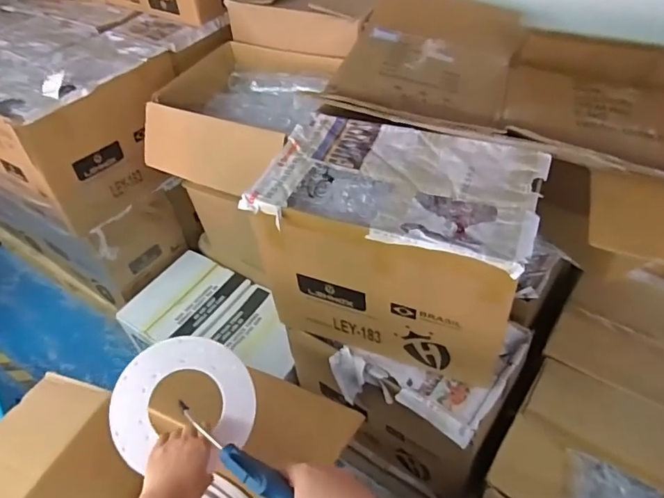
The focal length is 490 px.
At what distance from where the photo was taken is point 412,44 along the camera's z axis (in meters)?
1.289

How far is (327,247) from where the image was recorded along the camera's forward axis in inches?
37.86

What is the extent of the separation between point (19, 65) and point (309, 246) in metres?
1.230

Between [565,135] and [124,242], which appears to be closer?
[565,135]

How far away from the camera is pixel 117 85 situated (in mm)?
1447

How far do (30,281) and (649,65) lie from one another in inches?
96.57

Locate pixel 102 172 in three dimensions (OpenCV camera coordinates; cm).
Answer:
(-73.1, -24.5, 154.8)

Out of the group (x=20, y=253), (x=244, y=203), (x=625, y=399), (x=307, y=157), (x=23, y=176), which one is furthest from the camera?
(x=20, y=253)

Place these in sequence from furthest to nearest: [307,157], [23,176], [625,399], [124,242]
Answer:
[124,242] > [23,176] > [625,399] > [307,157]

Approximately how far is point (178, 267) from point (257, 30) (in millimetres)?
889

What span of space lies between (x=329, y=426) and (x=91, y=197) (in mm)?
1114

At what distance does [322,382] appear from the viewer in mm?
1335

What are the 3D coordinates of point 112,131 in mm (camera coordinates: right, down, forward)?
(-684, -367, 1511)

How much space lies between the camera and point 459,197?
0.922m

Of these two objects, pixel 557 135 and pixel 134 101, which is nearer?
pixel 557 135

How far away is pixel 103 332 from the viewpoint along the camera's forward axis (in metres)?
1.915

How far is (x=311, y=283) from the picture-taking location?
106.7 cm

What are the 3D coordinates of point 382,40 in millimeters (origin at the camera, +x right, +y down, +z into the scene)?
(132, -542, 1264)

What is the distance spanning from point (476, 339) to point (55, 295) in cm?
188.2

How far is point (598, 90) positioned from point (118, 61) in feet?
4.509

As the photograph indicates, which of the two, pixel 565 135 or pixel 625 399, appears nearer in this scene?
pixel 565 135

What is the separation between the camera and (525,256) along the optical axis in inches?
31.47

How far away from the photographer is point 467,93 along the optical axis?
118.7 centimetres
